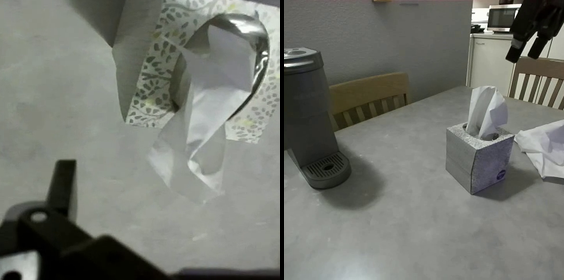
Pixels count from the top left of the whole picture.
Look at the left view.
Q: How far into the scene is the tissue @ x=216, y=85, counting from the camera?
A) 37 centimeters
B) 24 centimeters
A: B)
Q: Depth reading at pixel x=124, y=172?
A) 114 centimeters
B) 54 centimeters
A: B)
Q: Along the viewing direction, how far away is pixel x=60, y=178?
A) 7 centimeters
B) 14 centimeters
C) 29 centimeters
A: B)
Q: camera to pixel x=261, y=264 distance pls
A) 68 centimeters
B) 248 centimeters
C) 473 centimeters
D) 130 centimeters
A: A)
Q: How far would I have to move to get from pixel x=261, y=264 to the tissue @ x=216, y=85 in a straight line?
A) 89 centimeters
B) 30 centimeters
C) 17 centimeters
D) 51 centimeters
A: D)
